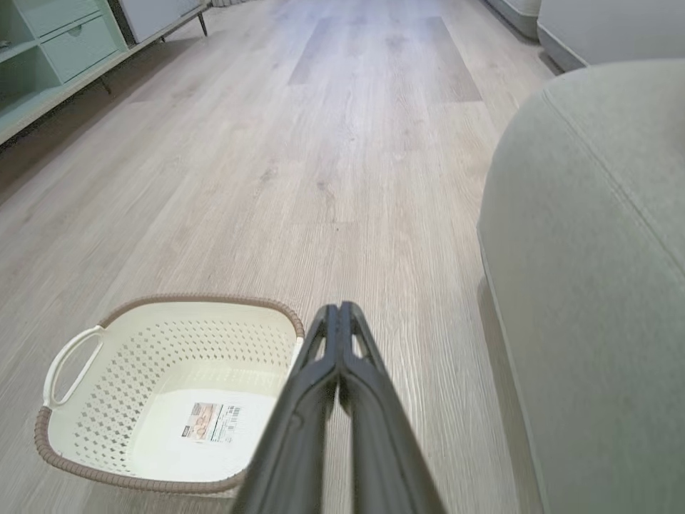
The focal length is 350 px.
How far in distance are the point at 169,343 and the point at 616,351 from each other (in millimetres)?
572

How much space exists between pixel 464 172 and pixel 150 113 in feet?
4.348

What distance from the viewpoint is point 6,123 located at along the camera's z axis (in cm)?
109.2

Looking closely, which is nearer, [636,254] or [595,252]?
[636,254]

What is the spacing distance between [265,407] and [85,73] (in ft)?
5.113

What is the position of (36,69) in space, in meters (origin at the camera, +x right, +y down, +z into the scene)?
(-1.120, -0.686, 1.240)

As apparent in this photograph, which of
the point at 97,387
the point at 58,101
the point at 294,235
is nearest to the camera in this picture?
the point at 97,387

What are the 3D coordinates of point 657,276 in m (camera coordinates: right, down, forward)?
(0.201, 0.013, 0.226)

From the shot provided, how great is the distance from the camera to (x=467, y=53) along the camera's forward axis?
1568mm

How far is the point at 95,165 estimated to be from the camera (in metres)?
1.212

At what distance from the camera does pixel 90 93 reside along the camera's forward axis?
1829 mm

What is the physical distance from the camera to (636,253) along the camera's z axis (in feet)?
0.796

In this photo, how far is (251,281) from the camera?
0.739 meters

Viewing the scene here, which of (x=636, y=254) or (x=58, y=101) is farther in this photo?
(x=58, y=101)

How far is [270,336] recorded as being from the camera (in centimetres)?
53.5

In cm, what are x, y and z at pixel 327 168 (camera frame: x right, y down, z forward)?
(-4.4, -25.3, 102.2)

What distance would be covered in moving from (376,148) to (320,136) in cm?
20.9

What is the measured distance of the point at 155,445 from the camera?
1.692 ft

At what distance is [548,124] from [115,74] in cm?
245.0

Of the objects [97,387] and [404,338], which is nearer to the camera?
[97,387]

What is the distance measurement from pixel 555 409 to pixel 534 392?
0.040 m

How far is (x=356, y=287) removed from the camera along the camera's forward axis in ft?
2.296

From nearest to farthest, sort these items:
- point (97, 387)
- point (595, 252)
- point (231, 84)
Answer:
point (595, 252) → point (97, 387) → point (231, 84)
